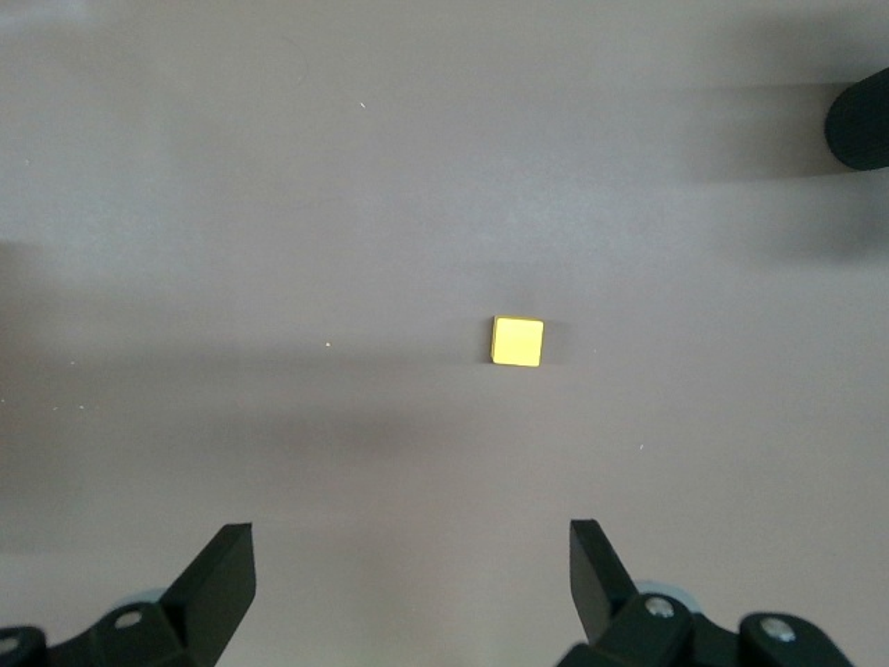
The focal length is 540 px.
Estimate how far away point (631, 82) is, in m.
0.589
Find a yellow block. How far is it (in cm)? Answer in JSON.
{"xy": [517, 343], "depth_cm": 57.9}
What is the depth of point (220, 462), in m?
0.656
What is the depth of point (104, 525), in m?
0.672
